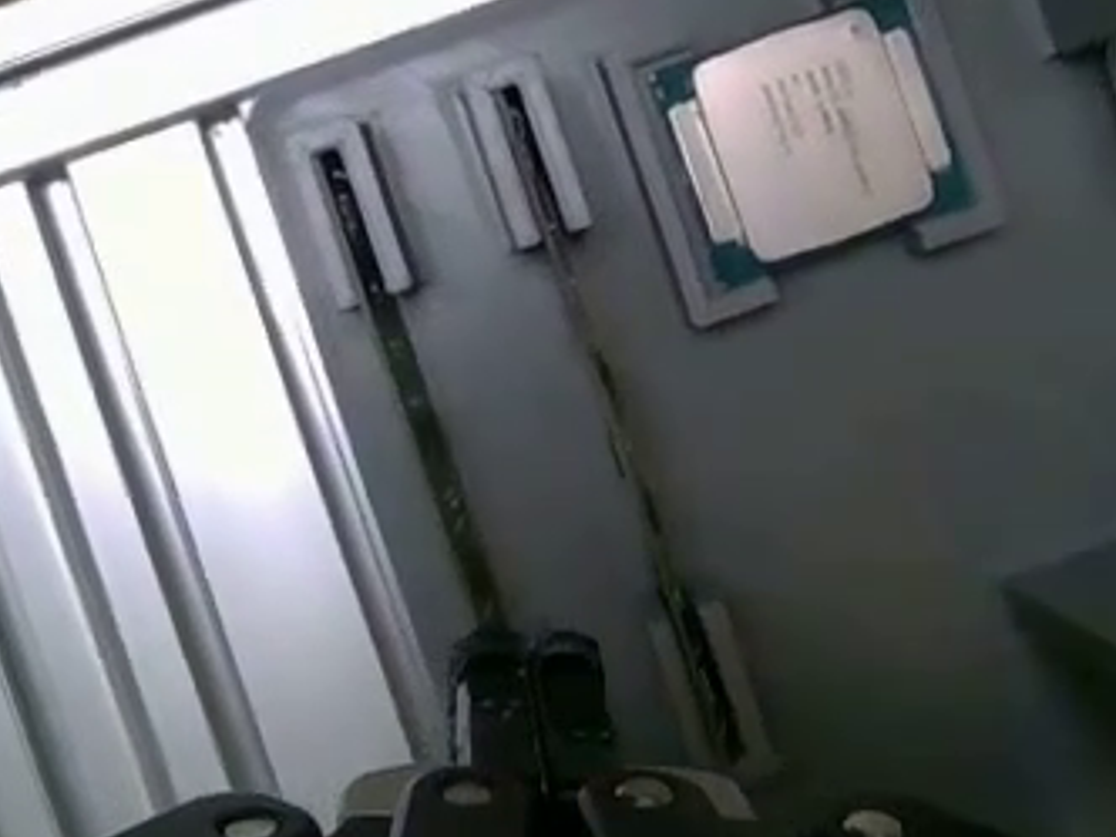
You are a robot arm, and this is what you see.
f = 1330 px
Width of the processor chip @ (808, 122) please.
I'd say 4.2 centimeters.
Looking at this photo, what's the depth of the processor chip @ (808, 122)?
25.7 centimeters.
